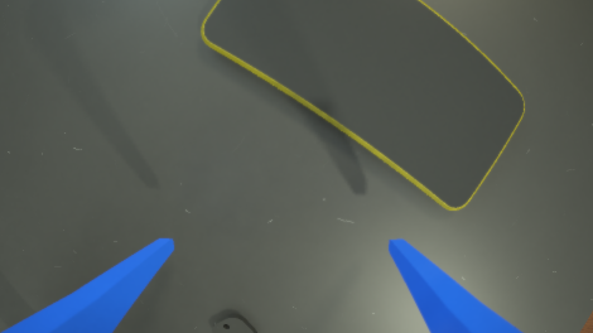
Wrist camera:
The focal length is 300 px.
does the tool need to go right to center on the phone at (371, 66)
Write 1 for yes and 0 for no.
1
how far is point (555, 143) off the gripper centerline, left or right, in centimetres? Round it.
Should be 16 centimetres right.
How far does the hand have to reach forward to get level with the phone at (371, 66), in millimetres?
12 millimetres in the pointing direction.
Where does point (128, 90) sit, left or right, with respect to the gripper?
Left, no doubt.
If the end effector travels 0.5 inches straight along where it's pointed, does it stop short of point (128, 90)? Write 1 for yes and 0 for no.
1
